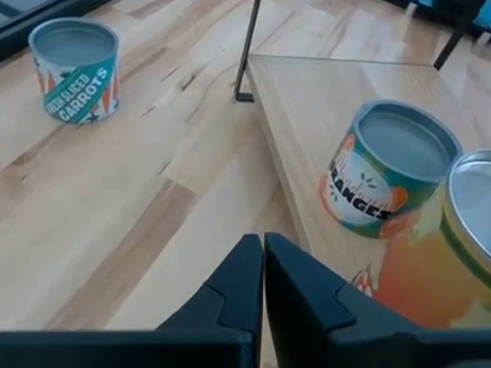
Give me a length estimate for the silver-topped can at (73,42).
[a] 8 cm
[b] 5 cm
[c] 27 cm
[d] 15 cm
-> a
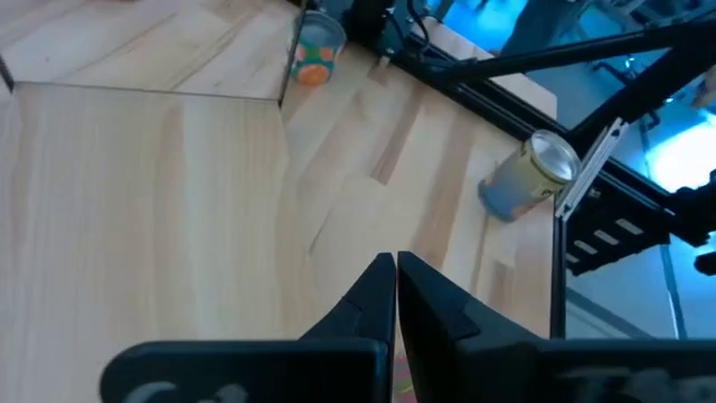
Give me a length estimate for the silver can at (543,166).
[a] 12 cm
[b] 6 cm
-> a
